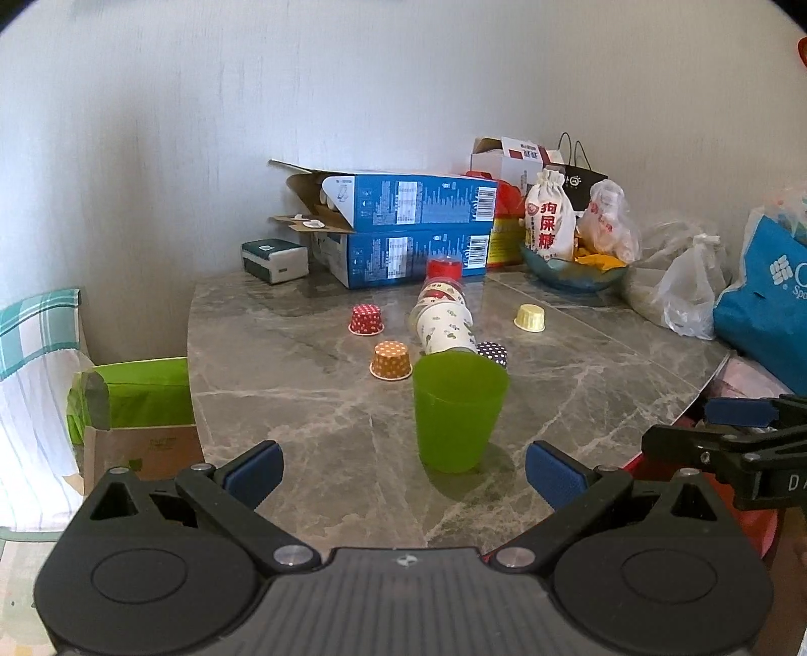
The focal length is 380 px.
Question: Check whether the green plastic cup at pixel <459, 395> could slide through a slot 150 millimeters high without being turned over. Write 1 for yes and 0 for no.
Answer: 1

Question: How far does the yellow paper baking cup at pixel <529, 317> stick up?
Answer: 28 millimeters

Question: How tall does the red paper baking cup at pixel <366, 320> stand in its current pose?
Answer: 29 millimeters

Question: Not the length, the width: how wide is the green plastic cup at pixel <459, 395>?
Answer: 63 millimeters

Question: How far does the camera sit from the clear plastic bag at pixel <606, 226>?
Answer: 635 millimeters

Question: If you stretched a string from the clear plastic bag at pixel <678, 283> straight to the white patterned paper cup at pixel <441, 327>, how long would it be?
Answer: 537 millimeters

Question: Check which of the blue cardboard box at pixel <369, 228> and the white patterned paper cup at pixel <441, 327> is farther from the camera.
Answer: the blue cardboard box

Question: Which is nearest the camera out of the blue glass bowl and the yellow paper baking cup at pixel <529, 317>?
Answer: the yellow paper baking cup

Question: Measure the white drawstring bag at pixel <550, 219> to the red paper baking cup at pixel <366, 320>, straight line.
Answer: 425 millimeters

